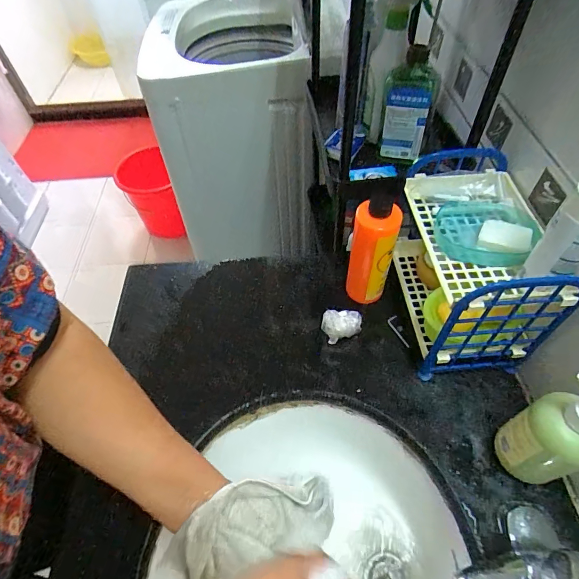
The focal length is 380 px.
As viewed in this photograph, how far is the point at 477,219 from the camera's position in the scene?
1.605ft

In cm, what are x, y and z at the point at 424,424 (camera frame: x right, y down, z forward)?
(17.5, 17.5, 49.5)

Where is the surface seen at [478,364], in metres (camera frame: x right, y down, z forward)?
(0.257, 0.102, 0.518)

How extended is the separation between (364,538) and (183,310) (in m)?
0.434

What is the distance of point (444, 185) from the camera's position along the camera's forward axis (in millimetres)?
505

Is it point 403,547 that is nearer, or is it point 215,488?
point 215,488

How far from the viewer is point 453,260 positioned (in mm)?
452

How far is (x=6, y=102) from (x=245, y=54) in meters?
1.754

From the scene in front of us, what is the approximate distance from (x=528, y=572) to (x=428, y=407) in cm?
19.0

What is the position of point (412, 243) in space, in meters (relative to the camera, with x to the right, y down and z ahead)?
(0.197, -0.073, 0.610)

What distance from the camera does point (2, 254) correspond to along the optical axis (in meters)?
0.245

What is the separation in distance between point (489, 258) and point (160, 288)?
48.9 centimetres

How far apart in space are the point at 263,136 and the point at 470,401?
2.618 feet

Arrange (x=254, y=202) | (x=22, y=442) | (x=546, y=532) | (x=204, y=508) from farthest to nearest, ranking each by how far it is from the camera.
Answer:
(x=254, y=202) > (x=546, y=532) > (x=204, y=508) > (x=22, y=442)

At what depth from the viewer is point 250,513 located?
348 millimetres

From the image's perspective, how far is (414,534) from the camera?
1.791 ft

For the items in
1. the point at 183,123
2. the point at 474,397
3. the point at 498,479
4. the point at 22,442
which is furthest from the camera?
the point at 183,123

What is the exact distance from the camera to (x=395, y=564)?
1.736 feet

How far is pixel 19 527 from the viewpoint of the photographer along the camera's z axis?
0.961 feet

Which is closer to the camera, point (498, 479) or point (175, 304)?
point (498, 479)

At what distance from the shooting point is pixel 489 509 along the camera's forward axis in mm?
428

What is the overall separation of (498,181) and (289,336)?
0.360 metres
